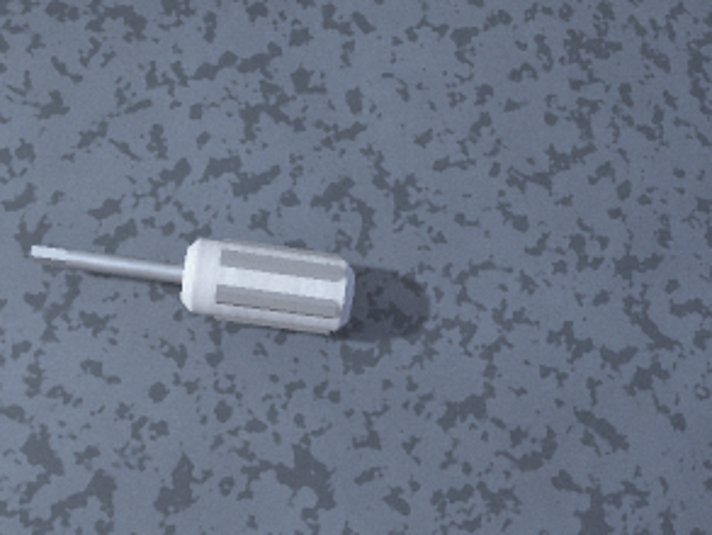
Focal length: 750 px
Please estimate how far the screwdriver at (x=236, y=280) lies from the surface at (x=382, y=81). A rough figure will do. 96 mm
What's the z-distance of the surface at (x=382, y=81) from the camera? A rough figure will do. 269 mm
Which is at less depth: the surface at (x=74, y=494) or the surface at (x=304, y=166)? The surface at (x=74, y=494)
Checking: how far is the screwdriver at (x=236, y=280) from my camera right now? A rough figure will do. 218 mm
